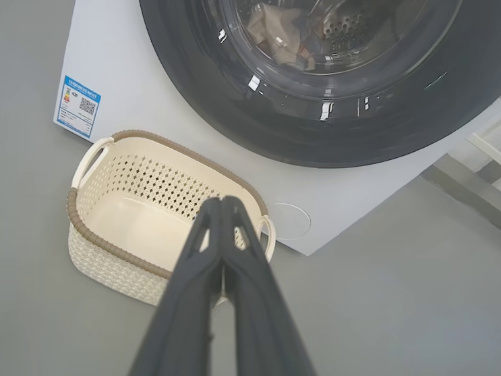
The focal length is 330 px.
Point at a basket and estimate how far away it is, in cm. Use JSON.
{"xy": [143, 183], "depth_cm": 57.2}
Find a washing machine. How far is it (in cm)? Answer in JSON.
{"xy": [311, 40], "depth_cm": 49.8}
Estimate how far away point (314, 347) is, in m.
0.55
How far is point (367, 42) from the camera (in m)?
0.45
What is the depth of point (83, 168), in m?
0.40
